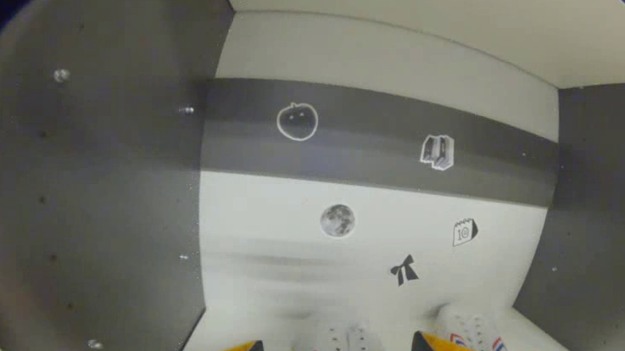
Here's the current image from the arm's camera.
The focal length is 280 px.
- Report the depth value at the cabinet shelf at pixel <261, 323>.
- It's about 310 millimeters away.
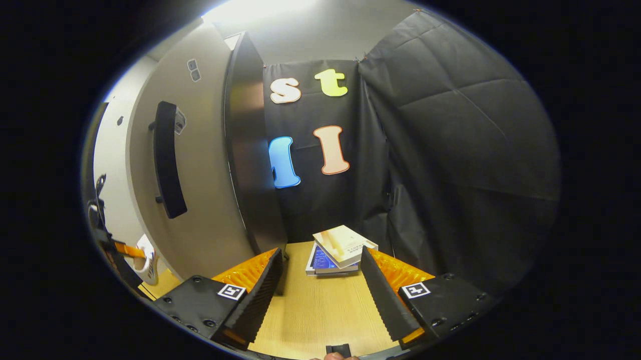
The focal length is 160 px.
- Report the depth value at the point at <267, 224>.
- It's about 462 millimeters away.
